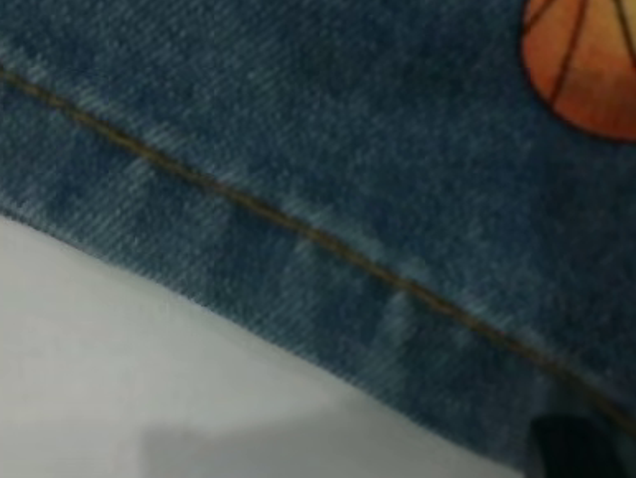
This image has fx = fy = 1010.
Input: Determine whether point <327, 445> is located at a distance greater than 24 centimeters from the camera. Reply YES or NO.
Output: NO
Input: Say how far point <501, 261> is from point <455, 342>.
Output: 1.3 centimeters
Input: Any idea how far point <373, 302> is from point <327, 445>?
Output: 2.5 centimeters
Input: Please tell me the depth of point <501, 261> as seen from the camera.
Output: 13.3 centimeters
Input: How far does the camera sit from point <373, 302>?
Output: 13.5 centimeters
Input: i need the depth for point <37, 79>
Output: 13.2 centimeters
Input: Camera distance of point <154, 195>?
Output: 13.4 centimeters
Input: What's the distance between point <152, 267> and point <154, 195>?
Output: 1.0 centimeters
